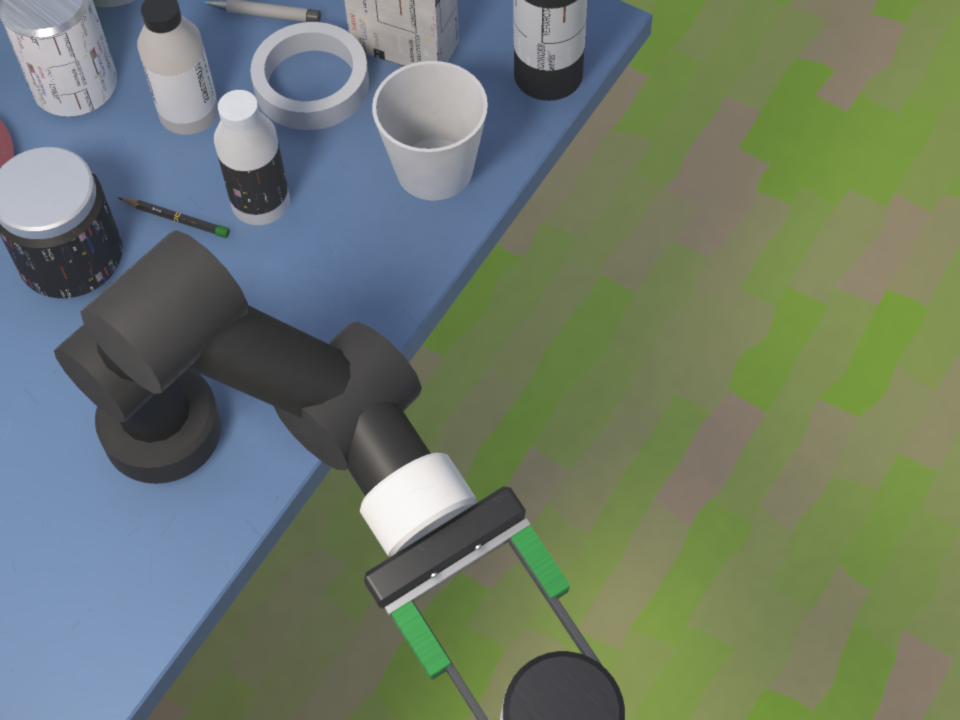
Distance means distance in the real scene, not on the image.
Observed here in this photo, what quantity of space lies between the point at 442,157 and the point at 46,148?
1.003ft

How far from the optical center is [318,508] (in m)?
1.953

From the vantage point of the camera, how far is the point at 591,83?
4.548ft

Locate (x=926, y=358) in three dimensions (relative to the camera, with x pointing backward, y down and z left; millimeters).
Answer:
(-2039, -2, -566)

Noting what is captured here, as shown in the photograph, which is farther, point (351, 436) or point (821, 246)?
point (821, 246)

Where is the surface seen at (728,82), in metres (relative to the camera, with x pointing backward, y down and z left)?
(-2.267, -0.391, -0.351)

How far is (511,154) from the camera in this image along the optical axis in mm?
1350

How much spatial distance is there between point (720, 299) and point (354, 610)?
0.626 m

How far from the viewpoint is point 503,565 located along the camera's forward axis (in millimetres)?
1911

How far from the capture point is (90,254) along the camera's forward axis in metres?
1.249

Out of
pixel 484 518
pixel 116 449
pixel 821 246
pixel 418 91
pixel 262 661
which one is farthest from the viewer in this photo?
pixel 821 246

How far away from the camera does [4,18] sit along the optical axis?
1.294m

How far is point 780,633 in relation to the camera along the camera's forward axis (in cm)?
186.2

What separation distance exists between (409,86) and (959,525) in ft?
3.213

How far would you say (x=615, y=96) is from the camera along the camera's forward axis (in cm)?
225.9

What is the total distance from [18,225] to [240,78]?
277mm
